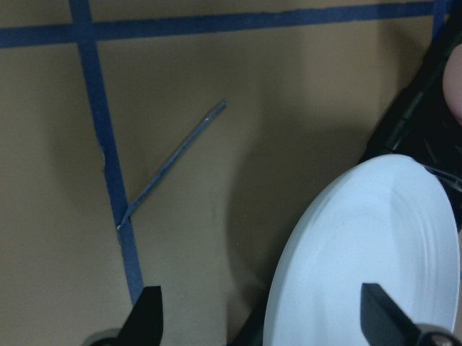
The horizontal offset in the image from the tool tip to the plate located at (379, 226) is 93 mm right.
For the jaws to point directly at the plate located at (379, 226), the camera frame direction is up.
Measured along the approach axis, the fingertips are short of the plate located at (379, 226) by 81 mm.
